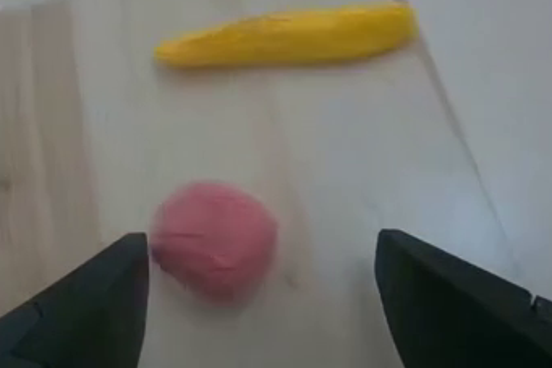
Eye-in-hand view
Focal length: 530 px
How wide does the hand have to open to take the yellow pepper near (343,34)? Just about 1.3 cm.
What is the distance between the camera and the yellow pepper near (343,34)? 13.5 cm from the camera.
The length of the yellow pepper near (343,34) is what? close to 6.8 cm
